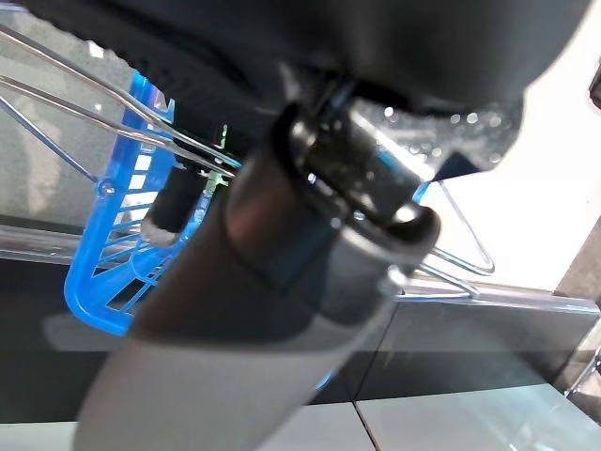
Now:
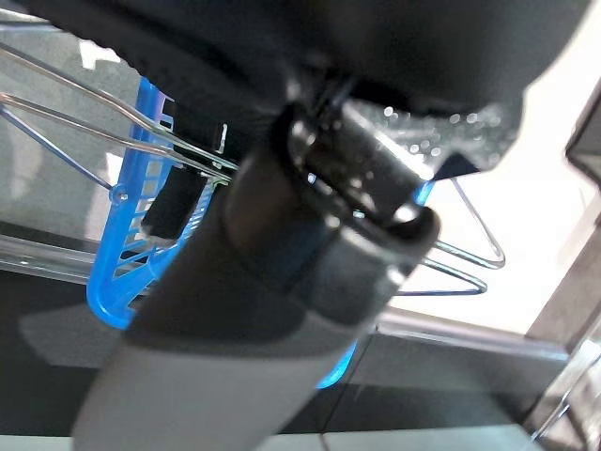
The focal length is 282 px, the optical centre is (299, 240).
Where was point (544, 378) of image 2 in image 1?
[575, 334]
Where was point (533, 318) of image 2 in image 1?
[562, 273]
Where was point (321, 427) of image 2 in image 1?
[353, 395]
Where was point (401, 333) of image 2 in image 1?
[427, 298]
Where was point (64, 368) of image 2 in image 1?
[103, 354]
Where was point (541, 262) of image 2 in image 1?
[566, 217]
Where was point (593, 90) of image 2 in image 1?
out of view
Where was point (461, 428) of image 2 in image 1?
[492, 390]
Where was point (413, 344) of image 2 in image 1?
[440, 308]
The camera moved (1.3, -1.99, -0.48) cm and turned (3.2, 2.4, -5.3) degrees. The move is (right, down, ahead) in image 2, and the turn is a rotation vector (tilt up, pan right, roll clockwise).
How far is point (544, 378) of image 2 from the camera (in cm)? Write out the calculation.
Match in image 1: (575, 334)
Lens distortion: too large to triangulate
Depth by eye: about 93.6 cm
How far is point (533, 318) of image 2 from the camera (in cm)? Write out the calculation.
Match in image 1: (562, 273)
Lens distortion: small
Corrected for the turn = (562, 273) rotated by (-3.2, -2.4, 5.3) degrees = (539, 311)
Disparity in y = 311 - 318 = -7 px, too small to triangulate
Depth by eye: about 105.3 cm
